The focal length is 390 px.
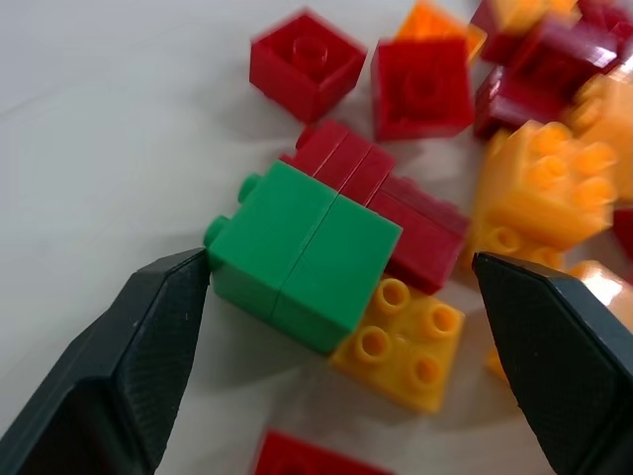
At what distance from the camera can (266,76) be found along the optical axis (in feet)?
0.467

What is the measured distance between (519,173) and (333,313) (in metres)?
0.076

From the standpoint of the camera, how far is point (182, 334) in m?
0.078

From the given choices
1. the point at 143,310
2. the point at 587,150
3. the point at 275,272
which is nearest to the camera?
the point at 143,310

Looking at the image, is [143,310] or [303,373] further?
[303,373]

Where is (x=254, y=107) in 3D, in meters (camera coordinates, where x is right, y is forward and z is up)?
(-0.023, 0.143, 0.048)

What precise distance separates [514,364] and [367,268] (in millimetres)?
38

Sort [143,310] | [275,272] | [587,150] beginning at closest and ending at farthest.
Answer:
[143,310], [275,272], [587,150]

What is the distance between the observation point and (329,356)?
107 mm

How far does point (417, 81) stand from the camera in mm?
142

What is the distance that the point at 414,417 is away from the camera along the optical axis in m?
0.105

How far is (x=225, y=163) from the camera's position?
0.130 metres

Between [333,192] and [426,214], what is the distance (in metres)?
0.033

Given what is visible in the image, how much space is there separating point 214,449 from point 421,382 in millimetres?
54

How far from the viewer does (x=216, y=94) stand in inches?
5.66

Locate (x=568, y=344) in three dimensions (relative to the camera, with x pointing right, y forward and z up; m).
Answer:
(0.043, 0.066, -0.018)

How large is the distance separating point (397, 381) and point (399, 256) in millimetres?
34

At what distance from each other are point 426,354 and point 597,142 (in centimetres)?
10.3

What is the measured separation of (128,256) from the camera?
0.111m

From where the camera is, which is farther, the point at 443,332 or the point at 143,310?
the point at 443,332

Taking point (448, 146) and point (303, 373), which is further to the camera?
point (448, 146)

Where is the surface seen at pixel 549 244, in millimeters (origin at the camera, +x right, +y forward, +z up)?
(76, 126, -2)

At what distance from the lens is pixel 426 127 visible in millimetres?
137
